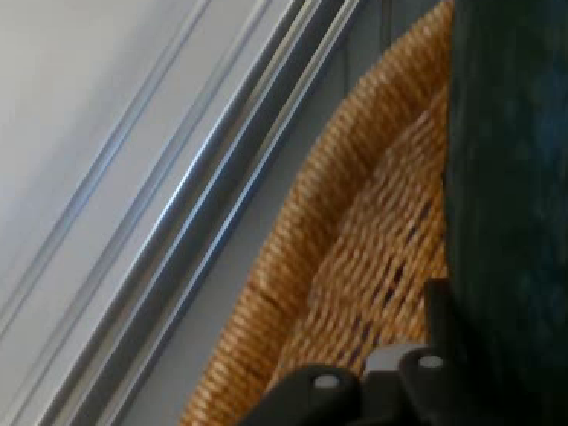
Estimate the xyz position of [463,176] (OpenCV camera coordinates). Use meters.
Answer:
(0.028, -0.006, 0.144)

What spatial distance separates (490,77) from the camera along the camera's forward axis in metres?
0.136

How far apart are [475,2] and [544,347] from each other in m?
0.054

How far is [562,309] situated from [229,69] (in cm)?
30.6

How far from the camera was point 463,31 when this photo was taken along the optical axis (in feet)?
0.464

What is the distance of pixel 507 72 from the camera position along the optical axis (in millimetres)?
133

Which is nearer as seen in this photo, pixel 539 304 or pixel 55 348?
pixel 539 304

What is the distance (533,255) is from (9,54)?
365mm

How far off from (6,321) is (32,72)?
0.120 meters

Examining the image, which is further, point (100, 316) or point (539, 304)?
point (100, 316)

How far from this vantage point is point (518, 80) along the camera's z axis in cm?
13.3

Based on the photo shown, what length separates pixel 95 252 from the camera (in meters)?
0.426

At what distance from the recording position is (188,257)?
1.400 feet

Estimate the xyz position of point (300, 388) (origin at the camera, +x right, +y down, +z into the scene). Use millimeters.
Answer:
(2, 25, 135)

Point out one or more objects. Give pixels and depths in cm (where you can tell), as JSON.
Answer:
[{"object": "cucumber", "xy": [548, 112], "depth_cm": 13.2}, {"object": "basket", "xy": [327, 249]}]

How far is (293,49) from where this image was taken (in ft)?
1.371

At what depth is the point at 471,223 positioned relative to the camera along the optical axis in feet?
0.471
